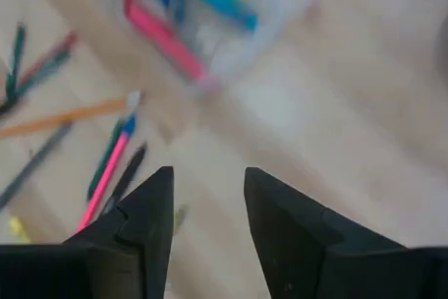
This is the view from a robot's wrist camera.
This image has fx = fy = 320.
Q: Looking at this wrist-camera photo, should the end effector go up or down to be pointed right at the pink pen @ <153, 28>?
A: up
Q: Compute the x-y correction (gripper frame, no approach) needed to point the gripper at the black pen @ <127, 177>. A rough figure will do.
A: left 64 mm / down 106 mm
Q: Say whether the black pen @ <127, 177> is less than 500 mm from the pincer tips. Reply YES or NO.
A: YES
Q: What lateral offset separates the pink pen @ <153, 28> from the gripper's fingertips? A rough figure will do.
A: left 39 mm
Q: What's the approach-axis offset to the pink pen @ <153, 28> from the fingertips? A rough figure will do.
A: 259 mm
